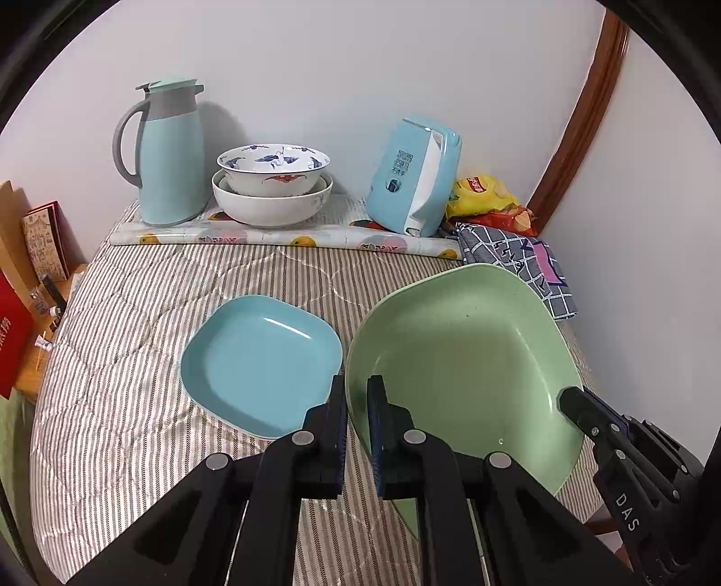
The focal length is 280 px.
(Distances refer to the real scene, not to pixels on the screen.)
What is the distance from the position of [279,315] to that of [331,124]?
37.9 cm

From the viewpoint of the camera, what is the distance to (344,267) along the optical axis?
39.3cm

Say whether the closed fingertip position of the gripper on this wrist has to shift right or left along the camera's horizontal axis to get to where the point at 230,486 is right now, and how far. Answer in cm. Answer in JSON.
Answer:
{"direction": "left", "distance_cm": 3.3}

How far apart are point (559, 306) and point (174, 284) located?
2.151 ft

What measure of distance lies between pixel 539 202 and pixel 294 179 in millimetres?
652

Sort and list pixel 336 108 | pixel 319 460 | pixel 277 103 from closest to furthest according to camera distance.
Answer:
pixel 319 460, pixel 277 103, pixel 336 108

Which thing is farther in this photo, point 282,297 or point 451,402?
point 282,297

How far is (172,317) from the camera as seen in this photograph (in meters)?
0.276

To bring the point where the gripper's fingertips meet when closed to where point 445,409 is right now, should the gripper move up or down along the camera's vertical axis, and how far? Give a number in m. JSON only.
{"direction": "down", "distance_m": 0.019}

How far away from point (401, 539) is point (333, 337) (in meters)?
0.211

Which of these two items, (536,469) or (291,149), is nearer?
(536,469)

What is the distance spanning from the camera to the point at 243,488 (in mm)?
61

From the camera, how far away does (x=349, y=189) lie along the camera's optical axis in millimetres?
536

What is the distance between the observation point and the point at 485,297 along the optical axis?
0.534ft

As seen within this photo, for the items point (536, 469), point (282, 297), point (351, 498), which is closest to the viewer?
point (536, 469)

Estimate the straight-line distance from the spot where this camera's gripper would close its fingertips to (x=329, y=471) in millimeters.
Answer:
63

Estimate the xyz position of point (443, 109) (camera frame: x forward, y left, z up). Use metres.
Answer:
(0.423, -0.175, 0.407)

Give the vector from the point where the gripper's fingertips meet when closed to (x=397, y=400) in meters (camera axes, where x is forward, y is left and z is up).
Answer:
(0.010, -0.022, -0.011)

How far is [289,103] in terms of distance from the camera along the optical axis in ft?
1.237

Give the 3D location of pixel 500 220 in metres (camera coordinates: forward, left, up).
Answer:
(0.491, -0.296, 0.191)

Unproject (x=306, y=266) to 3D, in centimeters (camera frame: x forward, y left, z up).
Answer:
(37.6, 6.9, 6.5)

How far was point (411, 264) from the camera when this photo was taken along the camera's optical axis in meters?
0.435

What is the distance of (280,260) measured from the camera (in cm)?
37.1

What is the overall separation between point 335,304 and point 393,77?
0.430m

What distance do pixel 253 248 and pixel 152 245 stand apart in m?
0.170

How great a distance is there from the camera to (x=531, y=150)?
19.74 inches
